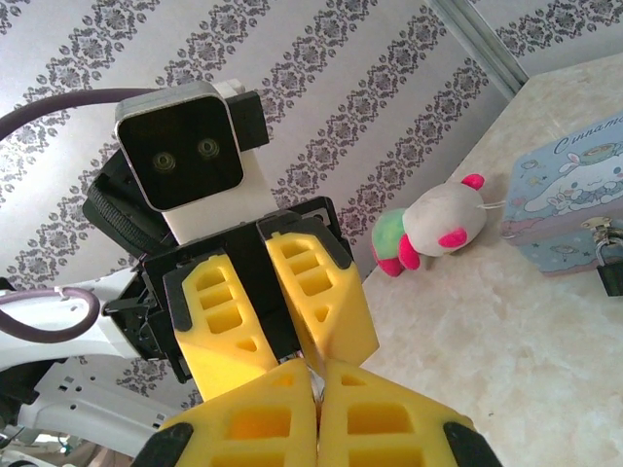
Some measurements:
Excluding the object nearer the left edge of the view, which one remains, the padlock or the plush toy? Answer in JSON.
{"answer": "the padlock"}
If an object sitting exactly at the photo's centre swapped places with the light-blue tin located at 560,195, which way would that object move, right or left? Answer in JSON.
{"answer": "right"}
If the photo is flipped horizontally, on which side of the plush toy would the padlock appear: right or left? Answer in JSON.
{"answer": "left"}
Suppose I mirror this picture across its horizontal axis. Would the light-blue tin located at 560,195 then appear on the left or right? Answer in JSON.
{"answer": "right"}
